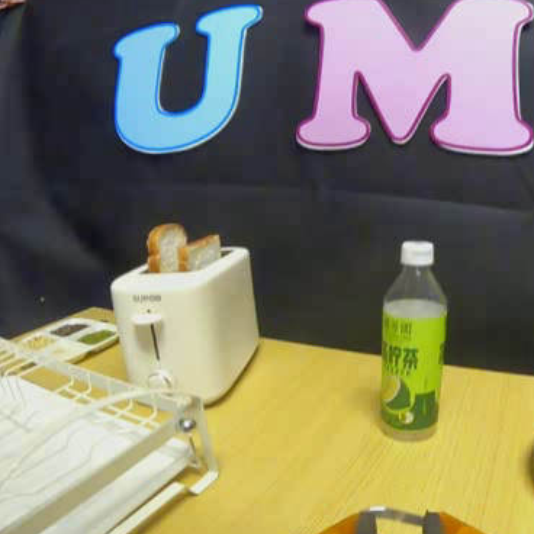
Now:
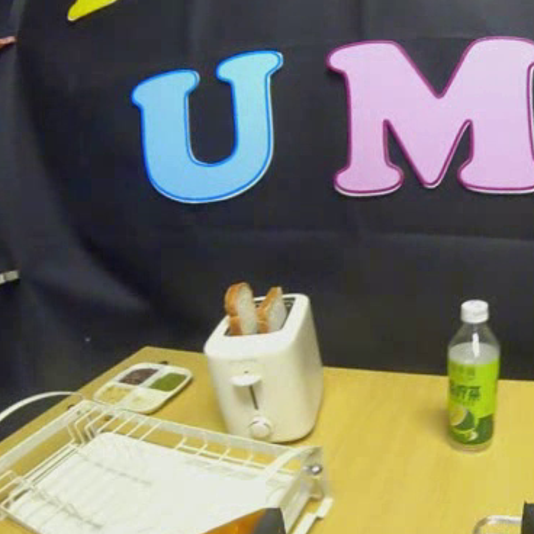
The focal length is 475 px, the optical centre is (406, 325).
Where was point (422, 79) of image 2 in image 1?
[401, 32]
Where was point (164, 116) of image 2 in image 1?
[140, 67]
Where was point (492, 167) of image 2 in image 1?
[469, 125]
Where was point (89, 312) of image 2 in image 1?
[45, 267]
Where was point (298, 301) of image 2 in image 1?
[235, 252]
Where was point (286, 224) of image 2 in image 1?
[247, 179]
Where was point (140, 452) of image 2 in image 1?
[30, 395]
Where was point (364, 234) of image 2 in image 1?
[325, 192]
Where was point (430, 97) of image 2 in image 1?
[407, 50]
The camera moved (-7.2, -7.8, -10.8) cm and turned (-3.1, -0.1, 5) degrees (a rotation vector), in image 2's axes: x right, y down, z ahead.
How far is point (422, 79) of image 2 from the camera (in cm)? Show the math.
Same point in image 1: (401, 32)
Lens distortion: too large to triangulate
Depth ≈ 64.9 cm
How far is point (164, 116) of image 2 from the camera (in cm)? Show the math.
Same point in image 1: (140, 67)
Lens distortion: too large to triangulate
Depth ≈ 71.8 cm
